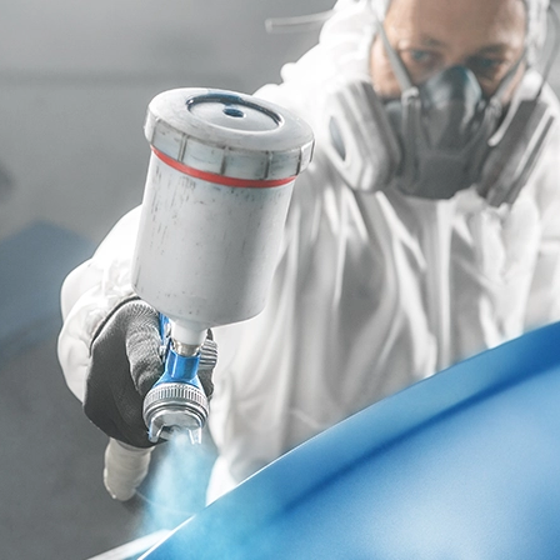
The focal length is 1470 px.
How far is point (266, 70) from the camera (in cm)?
115.7
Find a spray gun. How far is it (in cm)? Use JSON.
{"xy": [205, 241], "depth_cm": 84.2}
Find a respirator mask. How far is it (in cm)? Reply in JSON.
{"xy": [441, 131], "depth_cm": 125.3}
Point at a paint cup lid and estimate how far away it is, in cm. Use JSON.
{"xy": [228, 134], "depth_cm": 82.4}
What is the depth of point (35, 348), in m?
1.115
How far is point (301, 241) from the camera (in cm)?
124.5
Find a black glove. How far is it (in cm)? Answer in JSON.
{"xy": [129, 371], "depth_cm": 99.9}
